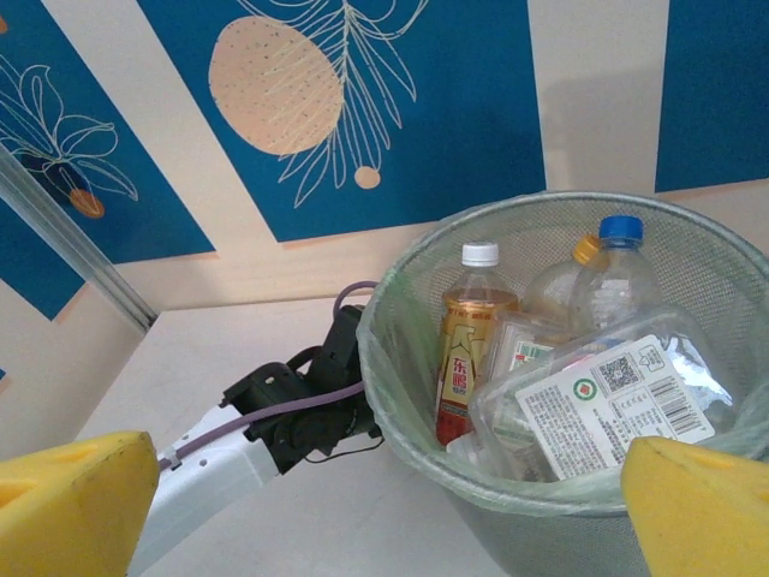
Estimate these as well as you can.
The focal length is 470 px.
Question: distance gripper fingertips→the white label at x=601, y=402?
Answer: It's 8.6 in.

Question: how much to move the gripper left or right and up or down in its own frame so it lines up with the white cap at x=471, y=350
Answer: It's 2.7 in right and 5.8 in down.

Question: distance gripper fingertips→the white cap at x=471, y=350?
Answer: It's 12.0 in.

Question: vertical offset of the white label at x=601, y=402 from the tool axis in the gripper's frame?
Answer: The gripper should go 4.2 in down.

